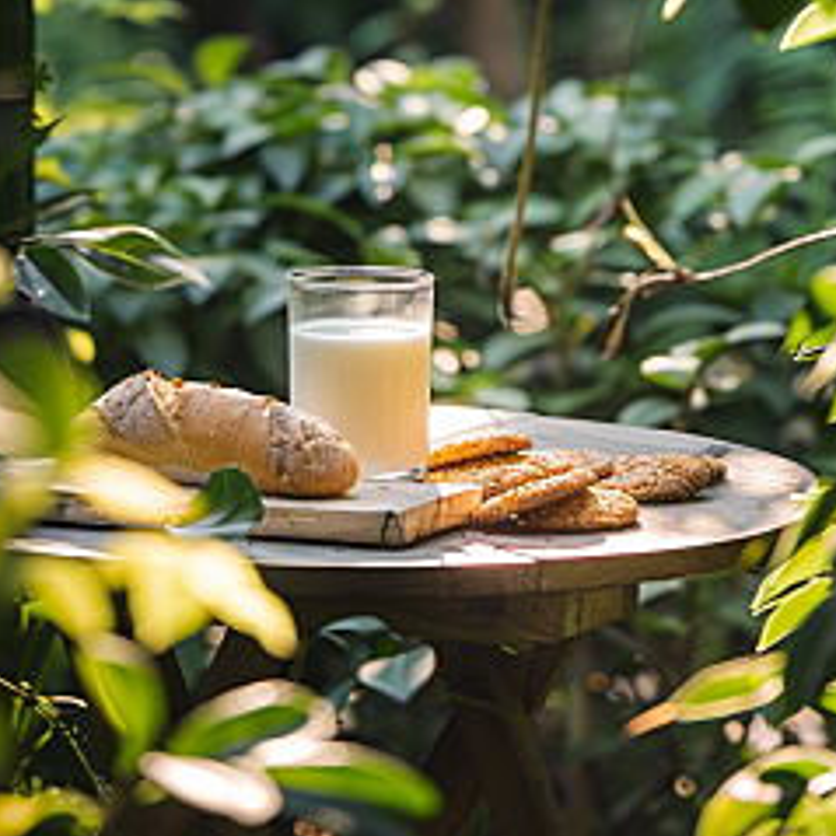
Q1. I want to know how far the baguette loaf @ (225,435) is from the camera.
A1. 143 centimeters from the camera.

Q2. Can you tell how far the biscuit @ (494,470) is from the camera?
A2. About 146 centimeters.

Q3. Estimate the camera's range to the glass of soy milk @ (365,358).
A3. 149 centimeters from the camera.

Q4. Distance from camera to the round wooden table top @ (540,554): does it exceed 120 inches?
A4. No

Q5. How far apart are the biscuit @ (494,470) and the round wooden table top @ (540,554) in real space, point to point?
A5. Roughly 14 centimeters.

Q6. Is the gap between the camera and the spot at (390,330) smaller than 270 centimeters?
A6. Yes

